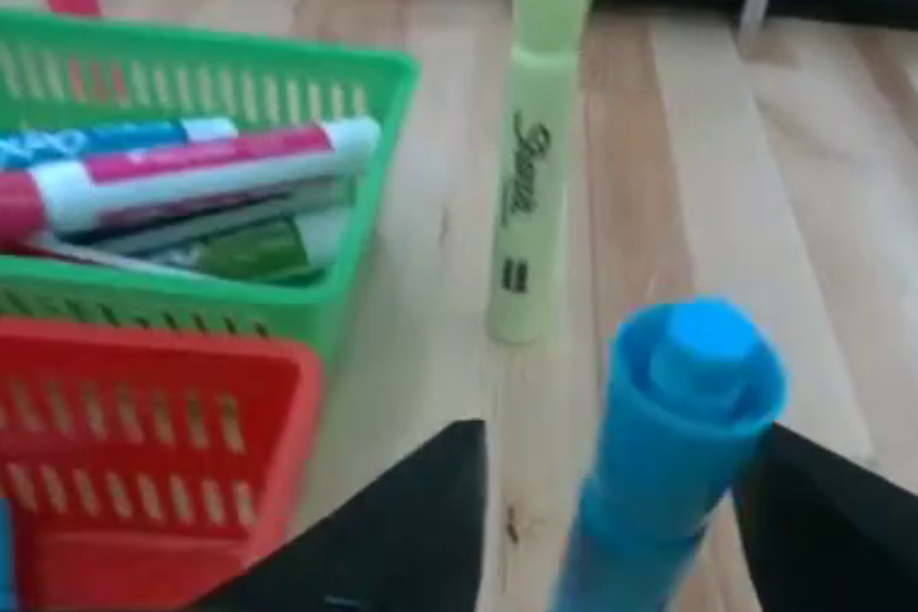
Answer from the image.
In the photo, the green bin @ (x=129, y=290) is found to the left of the gripper.
The gripper-frame move from the fingertips to the blue marker @ (x=673, y=448) is 0 centimeters to the right, 2 centimeters up and 3 centimeters back.
The axial distance from the jaws to the green bin @ (x=129, y=290) is 6 centimeters.
